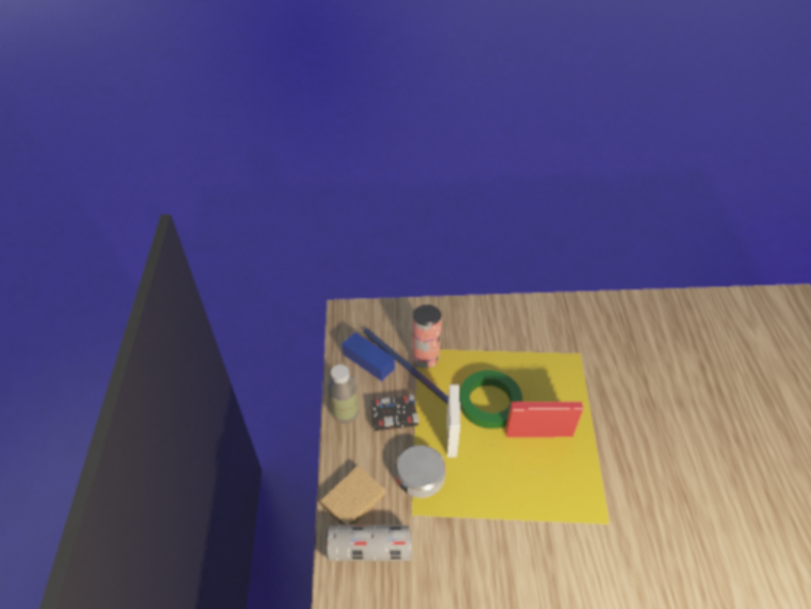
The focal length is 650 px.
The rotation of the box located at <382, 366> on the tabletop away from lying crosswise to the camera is 39°.
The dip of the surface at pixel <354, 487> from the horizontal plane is 0°.
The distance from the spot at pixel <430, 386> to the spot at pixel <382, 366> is 10 cm.
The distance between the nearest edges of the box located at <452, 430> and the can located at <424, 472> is 2 cm.
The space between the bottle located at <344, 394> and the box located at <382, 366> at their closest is 7 cm.
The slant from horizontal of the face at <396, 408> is 0°.
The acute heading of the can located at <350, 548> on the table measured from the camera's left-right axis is 1°.
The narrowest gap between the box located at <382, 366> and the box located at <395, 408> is 5 cm.
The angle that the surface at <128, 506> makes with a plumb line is 0°.
